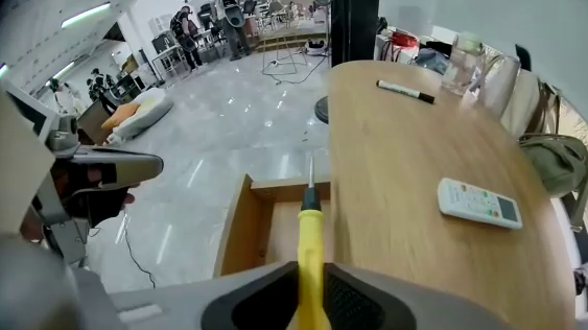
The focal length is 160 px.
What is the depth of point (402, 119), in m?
0.261
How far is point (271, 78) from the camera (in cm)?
155.2
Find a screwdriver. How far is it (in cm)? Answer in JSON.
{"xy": [308, 241], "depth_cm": 11.0}
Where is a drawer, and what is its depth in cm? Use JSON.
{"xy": [257, 226], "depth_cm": 27.9}
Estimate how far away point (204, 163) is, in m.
0.896
